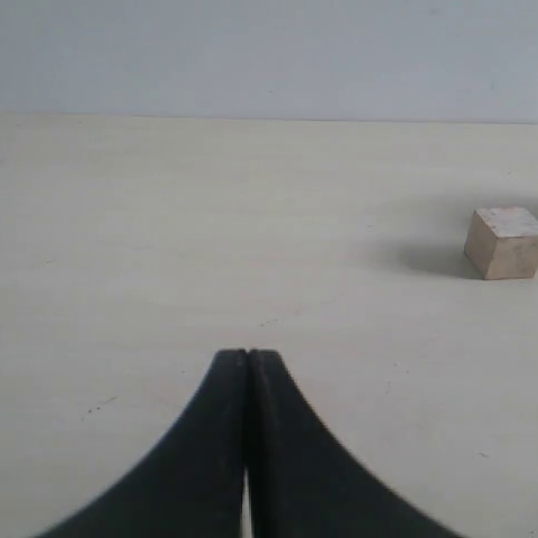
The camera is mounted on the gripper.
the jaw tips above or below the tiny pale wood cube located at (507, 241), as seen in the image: Below.
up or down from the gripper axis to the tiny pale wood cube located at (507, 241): Down.
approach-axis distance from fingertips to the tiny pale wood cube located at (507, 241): 274 mm.
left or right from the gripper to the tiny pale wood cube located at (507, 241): Right.
